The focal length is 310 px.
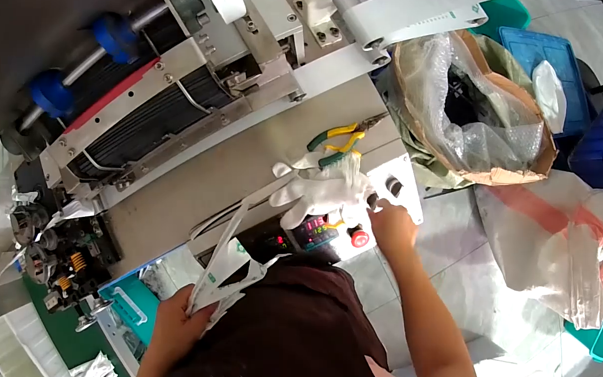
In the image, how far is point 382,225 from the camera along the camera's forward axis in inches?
18.30

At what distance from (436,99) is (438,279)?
0.75m

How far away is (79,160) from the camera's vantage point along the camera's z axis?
1.197 feet

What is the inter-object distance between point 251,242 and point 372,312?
755mm

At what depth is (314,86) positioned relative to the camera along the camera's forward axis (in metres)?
0.50

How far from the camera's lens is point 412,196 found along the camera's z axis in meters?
0.56

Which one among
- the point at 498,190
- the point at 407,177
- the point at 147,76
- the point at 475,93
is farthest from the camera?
the point at 498,190

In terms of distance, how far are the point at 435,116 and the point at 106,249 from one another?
0.74 m

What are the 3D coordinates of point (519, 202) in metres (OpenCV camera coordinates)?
(0.745, 0.018, 0.852)

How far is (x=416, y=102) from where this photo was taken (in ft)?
2.11

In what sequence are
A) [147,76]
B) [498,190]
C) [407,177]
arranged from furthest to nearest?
[498,190], [407,177], [147,76]

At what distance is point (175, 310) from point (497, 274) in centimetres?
126.8

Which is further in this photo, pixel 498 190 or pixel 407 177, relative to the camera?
pixel 498 190

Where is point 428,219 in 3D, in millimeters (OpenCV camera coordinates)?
(485, 105, 1100)

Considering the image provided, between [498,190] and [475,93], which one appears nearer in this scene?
[475,93]

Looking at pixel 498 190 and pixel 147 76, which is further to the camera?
pixel 498 190

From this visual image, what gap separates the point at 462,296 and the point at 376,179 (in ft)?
2.62

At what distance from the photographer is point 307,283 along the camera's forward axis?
1.374 feet

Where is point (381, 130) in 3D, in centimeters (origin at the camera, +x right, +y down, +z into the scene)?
(14.3, -10.5, 53.1)

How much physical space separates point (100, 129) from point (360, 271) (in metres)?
0.97

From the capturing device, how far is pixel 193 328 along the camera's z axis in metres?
0.31

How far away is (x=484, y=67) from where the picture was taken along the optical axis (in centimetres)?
59.2

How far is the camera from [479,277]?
1.08 m
